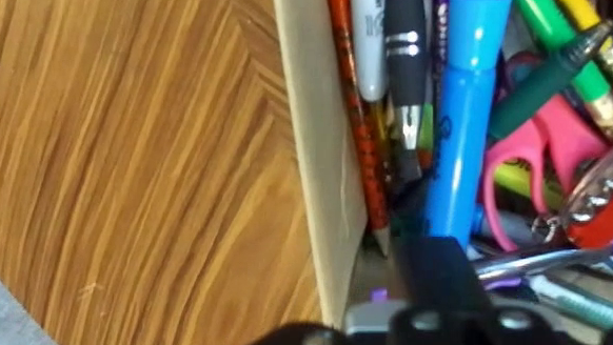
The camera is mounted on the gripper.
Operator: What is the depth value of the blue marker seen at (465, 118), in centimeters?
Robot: 25.0
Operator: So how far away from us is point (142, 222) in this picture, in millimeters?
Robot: 374
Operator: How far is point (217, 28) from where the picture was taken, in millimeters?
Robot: 322
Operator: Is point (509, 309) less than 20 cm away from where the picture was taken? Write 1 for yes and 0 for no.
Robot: 1
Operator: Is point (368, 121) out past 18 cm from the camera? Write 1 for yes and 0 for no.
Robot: 1
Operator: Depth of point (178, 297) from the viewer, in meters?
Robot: 0.395
